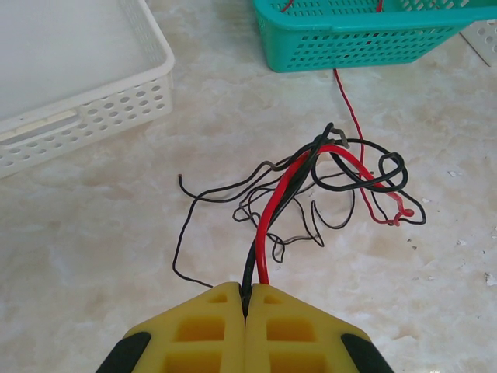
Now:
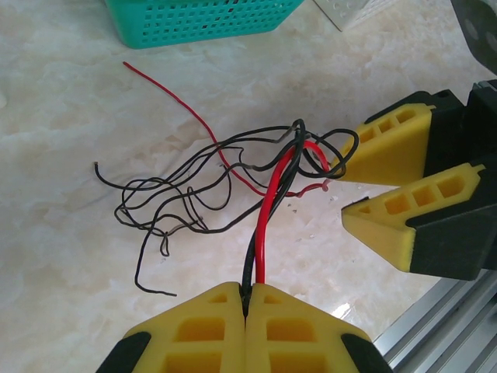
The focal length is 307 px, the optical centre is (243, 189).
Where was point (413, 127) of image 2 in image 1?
out of view
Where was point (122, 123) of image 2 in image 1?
[258, 136]
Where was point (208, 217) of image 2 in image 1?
[326, 236]
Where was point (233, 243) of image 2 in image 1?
[346, 267]
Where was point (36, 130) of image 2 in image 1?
[189, 134]
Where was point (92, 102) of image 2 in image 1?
[236, 116]
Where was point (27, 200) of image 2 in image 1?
[175, 191]
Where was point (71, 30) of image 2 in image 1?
[227, 54]
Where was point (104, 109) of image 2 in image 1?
[245, 122]
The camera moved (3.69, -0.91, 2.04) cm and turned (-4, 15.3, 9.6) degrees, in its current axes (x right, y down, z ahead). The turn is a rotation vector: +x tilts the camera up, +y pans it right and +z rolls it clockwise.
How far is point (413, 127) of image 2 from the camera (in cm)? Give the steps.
Same point in image 1: out of view, so can't triangulate
Estimated depth ≈ 17.1 cm
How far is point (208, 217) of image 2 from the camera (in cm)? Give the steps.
Same point in image 1: (326, 236)
Lens distortion: small
Without the rotation = (326, 236) rotated by (4, -15.3, -9.6) degrees = (247, 206)
Shift in x = 247 - 208 = 39 px
Pixels from centre = 247 - 243 = 4 px
Depth = (focal length × move right - pixels from centre × move ahead) / shift = (307 × 3.69 - 4 × 2.04) / 39 = (1132.83 - 8.16) / 39 = 1124.67 / 39 = 28.8 cm
